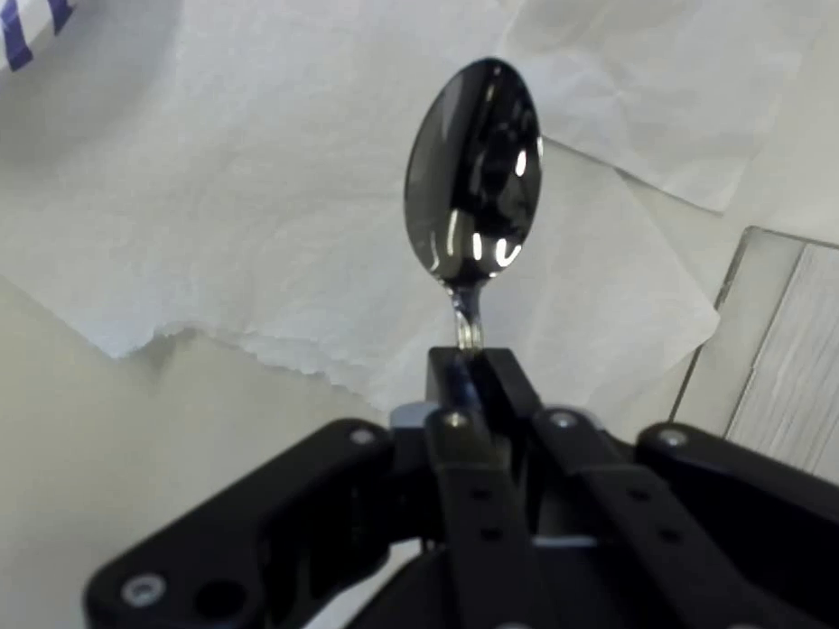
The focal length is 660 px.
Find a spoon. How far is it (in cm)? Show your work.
Pixel: (475, 171)
Edges: (448, 293), (500, 60)
Apparent span = sqrt((500 - 448)**2 + (293 - 60)**2) = 239 px
Physical span ~ 5.6 cm
Depth = focal length * physical span / apparent span = 660 * 5.6 / 239 = 15.5 cm
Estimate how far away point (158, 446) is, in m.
0.245
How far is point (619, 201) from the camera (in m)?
0.260
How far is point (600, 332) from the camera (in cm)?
27.6
